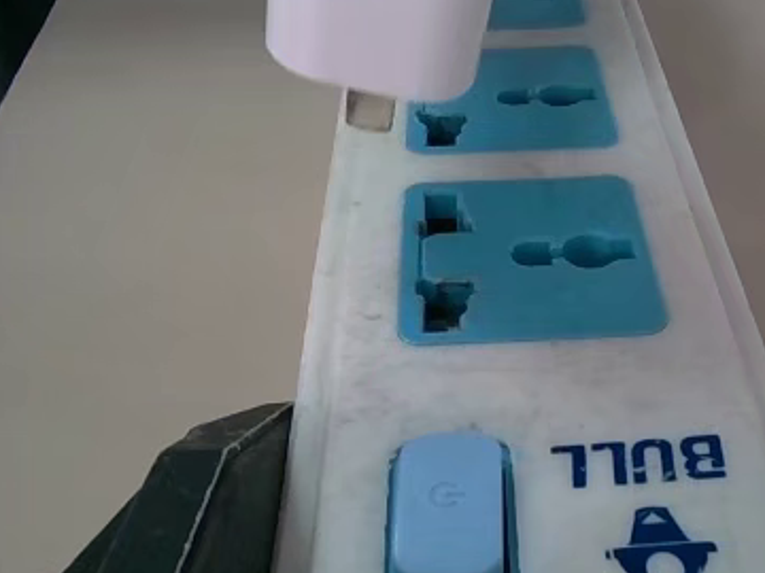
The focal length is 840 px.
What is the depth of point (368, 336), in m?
0.097
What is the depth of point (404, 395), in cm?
9.0
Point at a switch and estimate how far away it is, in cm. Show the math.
Position in the image: (447, 508)
Endpoints: (389, 517), (504, 517)
Span in the image = 504 − 389 = 115 px
True span ≈ 1.1 cm
Distance = focal length × true span ÷ span in the image = 840 × 1.1 ÷ 115 = 8.0 cm
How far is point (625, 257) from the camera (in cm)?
10.7
